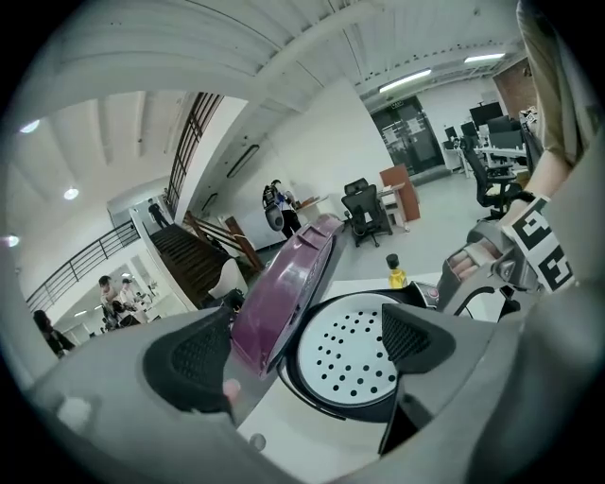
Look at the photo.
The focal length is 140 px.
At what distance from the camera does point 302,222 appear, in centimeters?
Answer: Looks like 296.3 cm.
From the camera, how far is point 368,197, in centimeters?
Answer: I'd say 187.3 cm.
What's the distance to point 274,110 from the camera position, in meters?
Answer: About 2.000 m from the camera.
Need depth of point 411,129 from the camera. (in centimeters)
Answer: 267.1 cm, roughly.
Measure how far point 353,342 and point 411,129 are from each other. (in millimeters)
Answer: ~4792 mm
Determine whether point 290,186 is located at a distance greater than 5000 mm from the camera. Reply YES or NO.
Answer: NO
